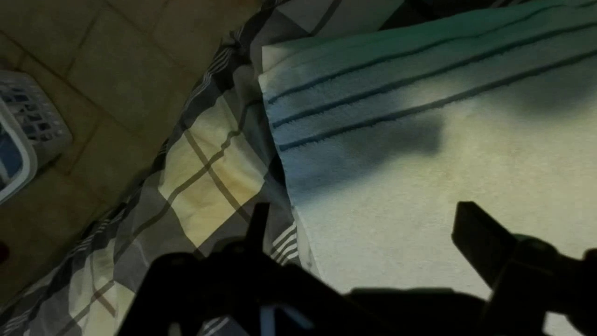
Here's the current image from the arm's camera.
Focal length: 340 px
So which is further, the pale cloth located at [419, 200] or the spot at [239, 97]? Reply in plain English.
The more distant is the spot at [239, 97].
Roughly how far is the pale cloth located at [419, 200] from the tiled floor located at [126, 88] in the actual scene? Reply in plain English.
Roughly 109.9 centimetres.
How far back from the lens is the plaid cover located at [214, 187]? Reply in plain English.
The depth is 43.9 centimetres.
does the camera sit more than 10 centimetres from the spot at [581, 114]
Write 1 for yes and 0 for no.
1
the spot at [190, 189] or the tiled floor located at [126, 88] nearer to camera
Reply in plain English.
The spot at [190, 189] is in front.
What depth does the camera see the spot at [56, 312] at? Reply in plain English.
The spot at [56, 312] sits about 58.4 centimetres away.
